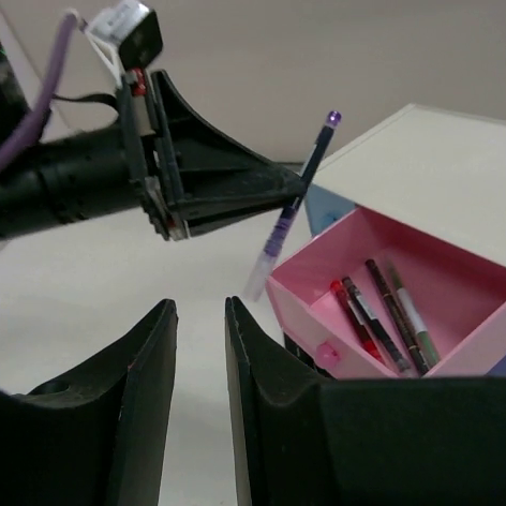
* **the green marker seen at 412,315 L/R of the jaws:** right
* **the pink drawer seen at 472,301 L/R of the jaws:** right
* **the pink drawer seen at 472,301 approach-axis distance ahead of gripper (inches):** 4.3
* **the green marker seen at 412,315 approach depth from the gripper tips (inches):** 3.9
